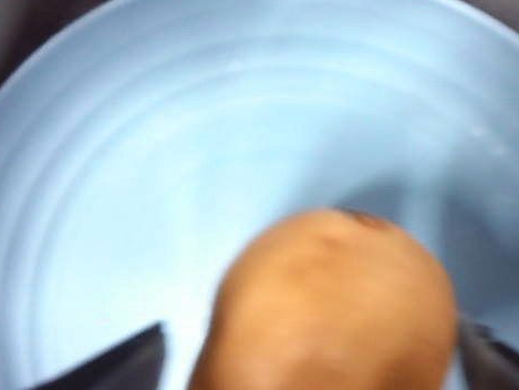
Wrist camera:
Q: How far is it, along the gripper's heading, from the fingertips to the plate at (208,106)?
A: 30 millimetres
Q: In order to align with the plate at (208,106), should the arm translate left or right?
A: left
